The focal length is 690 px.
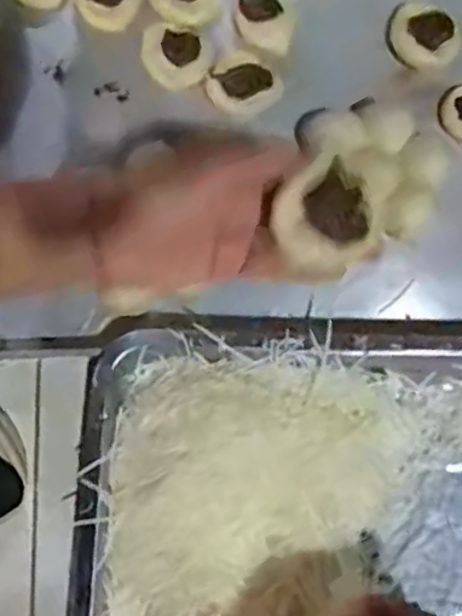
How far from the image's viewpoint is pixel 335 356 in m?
0.469

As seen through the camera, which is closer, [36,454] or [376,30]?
[36,454]

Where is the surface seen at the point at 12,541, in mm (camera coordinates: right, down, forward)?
(-151, 161, 488)

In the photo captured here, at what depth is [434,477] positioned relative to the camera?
48.3 cm

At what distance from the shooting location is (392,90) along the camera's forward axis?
54.2 centimetres

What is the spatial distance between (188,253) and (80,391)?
19.9 centimetres

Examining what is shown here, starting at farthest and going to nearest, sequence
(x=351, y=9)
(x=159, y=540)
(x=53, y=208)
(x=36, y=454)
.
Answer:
1. (x=351, y=9)
2. (x=36, y=454)
3. (x=159, y=540)
4. (x=53, y=208)

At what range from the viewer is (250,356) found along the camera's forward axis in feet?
1.537

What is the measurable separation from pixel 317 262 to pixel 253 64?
24.2 centimetres

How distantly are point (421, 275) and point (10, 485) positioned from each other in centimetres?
32.7

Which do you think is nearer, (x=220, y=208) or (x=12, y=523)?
(x=220, y=208)

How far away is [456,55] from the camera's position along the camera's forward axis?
1.755ft

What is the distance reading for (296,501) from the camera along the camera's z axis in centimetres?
46.4

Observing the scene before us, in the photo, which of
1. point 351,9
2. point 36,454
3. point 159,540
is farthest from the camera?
point 351,9

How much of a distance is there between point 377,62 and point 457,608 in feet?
1.414

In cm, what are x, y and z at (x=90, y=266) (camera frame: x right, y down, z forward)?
(-6.9, -2.0, 33.7)

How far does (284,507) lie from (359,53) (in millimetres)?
387

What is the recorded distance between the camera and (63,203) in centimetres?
32.0

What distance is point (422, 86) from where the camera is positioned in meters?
0.537

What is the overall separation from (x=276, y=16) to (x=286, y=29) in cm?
1.3

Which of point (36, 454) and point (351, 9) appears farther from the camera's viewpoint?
point (351, 9)

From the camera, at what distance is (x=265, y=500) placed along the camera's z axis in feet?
1.505

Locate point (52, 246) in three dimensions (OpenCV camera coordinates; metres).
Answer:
(-0.084, -0.030, 0.326)
